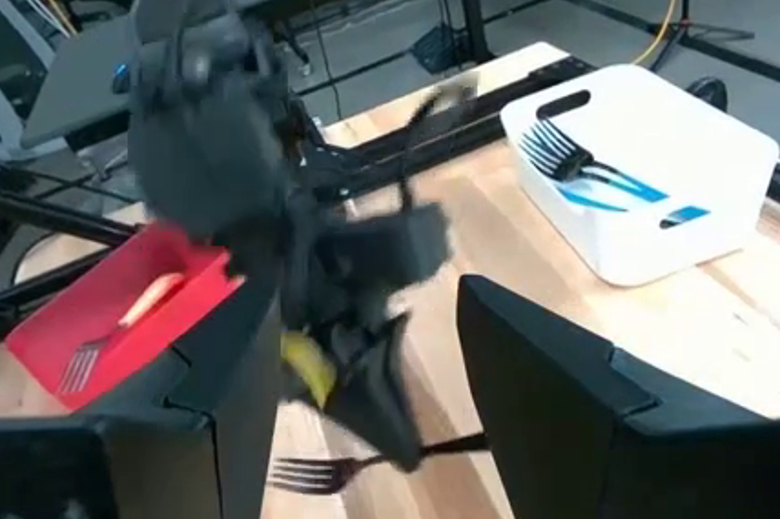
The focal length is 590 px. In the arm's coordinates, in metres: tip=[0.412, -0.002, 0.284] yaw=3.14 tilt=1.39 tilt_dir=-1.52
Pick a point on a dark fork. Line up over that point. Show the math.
Dark fork: pixel (303, 476)
Where the gripper would land: below the image
Offset right in the image ~ -0.118 m
Offset up in the image ~ 0.161 m
Image right, in the arm's axes = (cos(yaw), sin(yaw)) = (cos(3.14), sin(3.14)) = (-1.000, 0.002)
Image up, in the arm's axes = (-sin(yaw), cos(yaw)) = (-0.002, -1.000)
Move = offset right * image right + offset up * image up = -0.118 * (-1.000, 0.002) + 0.161 * (-0.002, -1.000) = (0.118, -0.161) m
Target = tip + move = (0.412, -0.002) + (0.118, -0.161) = (0.530, -0.163) m
Length of the move = sqrt(0.118**2 + (-0.161)**2) = 0.200 m
Lined up to begin with (within 0.02 m)? 0.200 >= 0.02, so no
